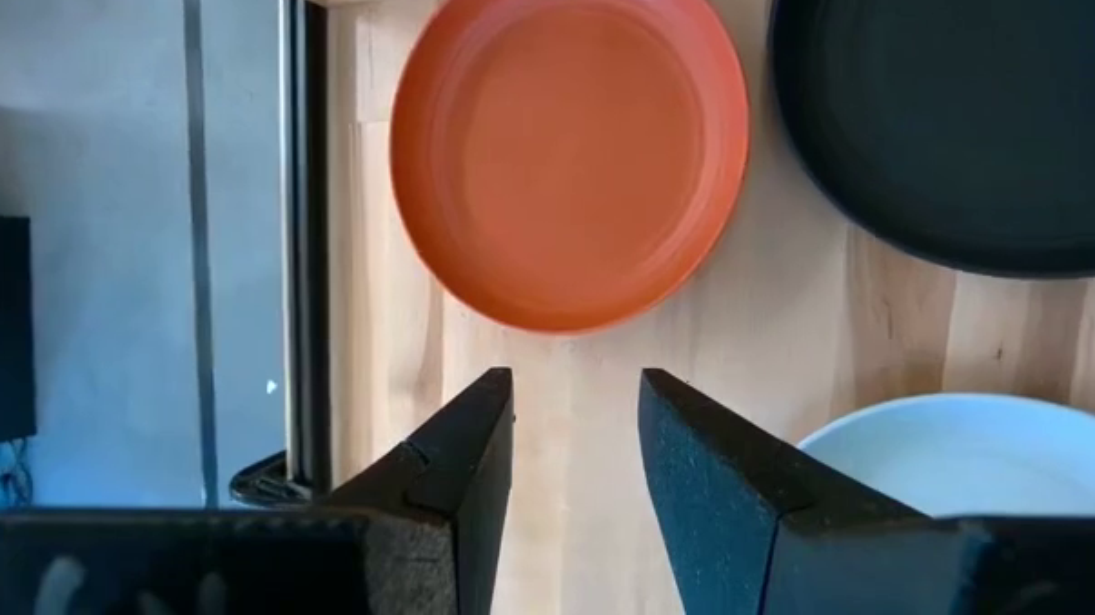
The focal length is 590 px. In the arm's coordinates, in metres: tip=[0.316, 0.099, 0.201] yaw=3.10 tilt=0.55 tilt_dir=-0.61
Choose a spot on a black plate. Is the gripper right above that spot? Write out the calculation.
Black plate: at (939, 55)
Spot straight below the gripper: (745, 307)
Offset right in the picture ≈ 0.078 m
Offset up in the picture ≈ 0.110 m
Picture right, in the arm's axes = (cos(yaw), sin(yaw)) = (cos(3.10), sin(3.10)) = (-0.999, 0.042)
Picture up, in the arm's axes = (-sin(yaw), cos(yaw)) = (-0.042, -0.999)
Move = offset right * picture right + offset up * picture up = 0.078 * (-0.999, 0.042) + 0.110 * (-0.042, -0.999) = (-0.083, -0.107) m
Goal = tip + move = (0.316, 0.099) + (-0.083, -0.107) = (0.233, -0.008) m
Distance to move = sqrt((-0.083)^2 + (-0.107)^2) = 0.135 m
Lined up (within 0.02 m)? 0.135 >= 0.02, so no
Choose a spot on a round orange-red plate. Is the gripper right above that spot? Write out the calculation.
Round orange-red plate: at (569, 136)
Spot straight below the gripper: (745, 307)
Offset right in the picture ≈ -0.090 m
Offset up in the picture ≈ 0.091 m
Picture right, in the arm's axes = (cos(yaw), sin(yaw)) = (cos(3.10), sin(3.10)) = (-0.999, 0.042)
Picture up, in the arm's axes = (-sin(yaw), cos(yaw)) = (-0.042, -0.999)
Move = offset right * picture right + offset up * picture up = -0.090 * (-0.999, 0.042) + 0.091 * (-0.042, -0.999) = (0.086, -0.095) m
Goal = tip + move = (0.316, 0.099) + (0.086, -0.095) = (0.402, 0.004) m
Distance to move = sqrt(0.086^2 + (-0.095)^2) = 0.128 m
Lined up (within 0.02 m)? 0.128 >= 0.02, so no
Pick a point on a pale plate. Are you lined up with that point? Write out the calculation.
Pale plate: at (965, 452)
Spot straight below the gripper: (745, 307)
Offset right in the picture ≈ 0.094 m
Offset up in the picture ≈ -0.062 m
Picture right, in the arm's axes = (cos(yaw), sin(yaw)) = (cos(3.10), sin(3.10)) = (-0.999, 0.042)
Picture up, in the arm's axes = (-sin(yaw), cos(yaw)) = (-0.042, -0.999)
Move = offset right * picture right + offset up * picture up = 0.094 * (-0.999, 0.042) + (-0.062) * (-0.042, -0.999) = (-0.091, 0.066) m
Goal = tip + move = (0.316, 0.099) + (-0.091, 0.066) = (0.225, 0.165) m
Distance to move = sqrt((-0.091)^2 + 0.066^2) = 0.112 m
Lined up (within 0.02 m)? 0.112 >= 0.02, so no
